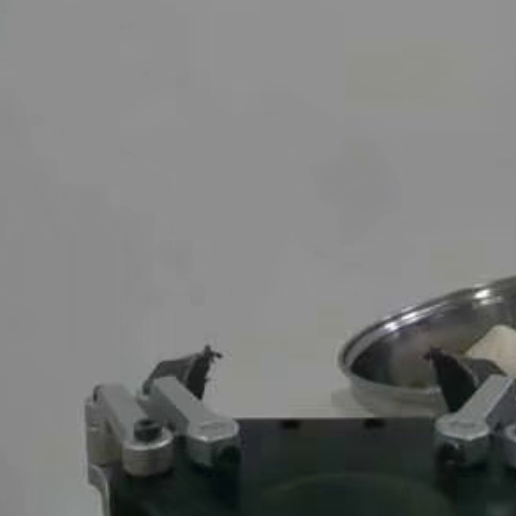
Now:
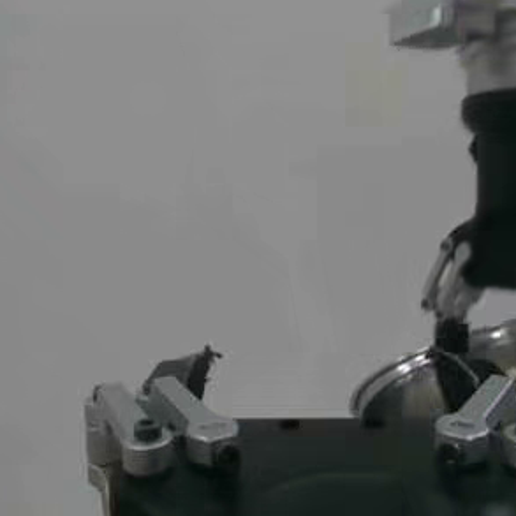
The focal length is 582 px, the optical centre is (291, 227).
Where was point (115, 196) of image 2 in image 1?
[107, 163]
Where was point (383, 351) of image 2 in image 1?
[371, 315]
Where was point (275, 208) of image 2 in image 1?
[266, 175]
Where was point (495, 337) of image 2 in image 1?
[480, 297]
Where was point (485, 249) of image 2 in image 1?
moved
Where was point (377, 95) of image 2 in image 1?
[367, 63]
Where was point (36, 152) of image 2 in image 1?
[28, 119]
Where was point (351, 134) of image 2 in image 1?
[341, 102]
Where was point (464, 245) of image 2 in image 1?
moved
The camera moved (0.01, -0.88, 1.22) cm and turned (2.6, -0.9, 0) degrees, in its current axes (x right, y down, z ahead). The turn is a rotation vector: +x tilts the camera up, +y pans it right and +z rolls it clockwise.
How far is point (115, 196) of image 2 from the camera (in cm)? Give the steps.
In image 1: (107, 163)
Lens distortion: small
With the camera's turn undone = (107, 163) rotated by (-2.6, 0.9, 0) degrees = (118, 190)
Disparity in y = 190 - 196 = -6 px, too small to triangulate
Depth by eye ≈ 69.5 cm
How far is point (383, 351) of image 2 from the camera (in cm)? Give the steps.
In image 1: (371, 315)
Lens distortion: small
With the camera's turn undone = (371, 315) rotated by (-2.6, 0.9, 0) degrees = (381, 342)
Disparity in y = 342 - 351 = -9 px, too small to triangulate
Depth by eye ≈ 70.0 cm
